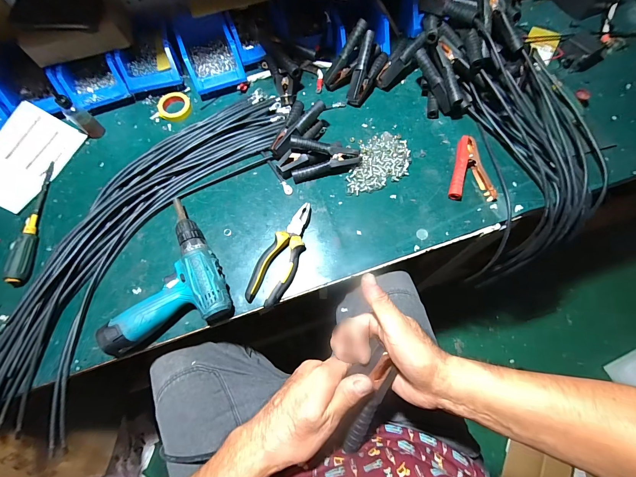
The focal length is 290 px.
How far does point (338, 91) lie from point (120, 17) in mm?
481

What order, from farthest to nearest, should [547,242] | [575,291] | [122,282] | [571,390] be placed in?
[575,291] → [547,242] → [122,282] → [571,390]

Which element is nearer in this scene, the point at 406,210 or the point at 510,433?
the point at 510,433

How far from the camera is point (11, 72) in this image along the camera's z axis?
2.042ft

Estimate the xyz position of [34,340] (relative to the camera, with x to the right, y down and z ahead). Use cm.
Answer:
(-46.8, 16.9, 47.2)

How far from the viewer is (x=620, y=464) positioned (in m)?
0.220

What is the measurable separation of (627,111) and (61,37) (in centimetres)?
122.8

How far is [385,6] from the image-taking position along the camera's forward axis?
67.0cm

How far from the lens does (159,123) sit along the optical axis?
2.118 ft

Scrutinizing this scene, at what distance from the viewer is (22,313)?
47.4cm

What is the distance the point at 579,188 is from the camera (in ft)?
1.750

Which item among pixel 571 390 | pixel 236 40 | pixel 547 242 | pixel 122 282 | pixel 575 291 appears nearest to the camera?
pixel 571 390

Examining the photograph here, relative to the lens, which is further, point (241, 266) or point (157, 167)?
point (157, 167)

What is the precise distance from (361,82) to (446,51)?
176mm

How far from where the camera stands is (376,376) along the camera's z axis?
1.039 ft

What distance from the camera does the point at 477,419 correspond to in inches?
10.66

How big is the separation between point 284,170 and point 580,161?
563 mm

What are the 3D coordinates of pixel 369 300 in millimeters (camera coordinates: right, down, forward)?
(55, 67, 306)

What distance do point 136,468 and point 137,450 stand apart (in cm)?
5.6

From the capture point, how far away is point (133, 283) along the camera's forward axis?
0.516 metres

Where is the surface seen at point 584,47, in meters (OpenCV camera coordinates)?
(0.578, -0.412, 0.618)

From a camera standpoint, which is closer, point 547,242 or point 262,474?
point 262,474

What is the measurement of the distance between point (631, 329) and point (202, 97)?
67.36 inches
